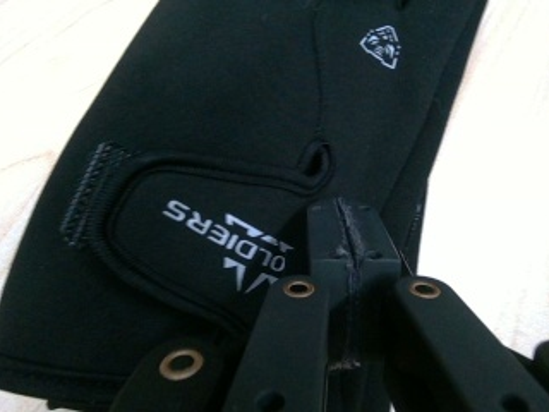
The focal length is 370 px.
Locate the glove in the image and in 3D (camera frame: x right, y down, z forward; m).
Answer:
[225,110], at (-0.015, -0.030, 0.118)

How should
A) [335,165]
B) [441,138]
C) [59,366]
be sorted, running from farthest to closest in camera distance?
[441,138] → [335,165] → [59,366]

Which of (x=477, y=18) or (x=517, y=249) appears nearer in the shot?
(x=517, y=249)

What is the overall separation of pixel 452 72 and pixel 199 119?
105 millimetres

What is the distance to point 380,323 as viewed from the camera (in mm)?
79

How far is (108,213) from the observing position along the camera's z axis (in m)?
0.098

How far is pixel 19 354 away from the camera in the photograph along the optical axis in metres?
0.087

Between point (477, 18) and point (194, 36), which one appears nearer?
point (194, 36)

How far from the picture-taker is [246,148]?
0.373 feet

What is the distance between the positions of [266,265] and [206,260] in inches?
0.61

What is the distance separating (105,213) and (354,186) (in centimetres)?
7.0

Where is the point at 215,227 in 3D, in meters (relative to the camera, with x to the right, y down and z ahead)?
(-0.015, 0.006, 0.100)

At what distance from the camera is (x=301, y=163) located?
11.5 cm

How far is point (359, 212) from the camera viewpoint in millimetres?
96

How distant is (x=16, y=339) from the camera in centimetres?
8.8

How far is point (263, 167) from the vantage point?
0.111 meters

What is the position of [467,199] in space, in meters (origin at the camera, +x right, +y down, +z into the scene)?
(0.073, -0.002, 0.135)

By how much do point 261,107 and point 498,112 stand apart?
100 mm
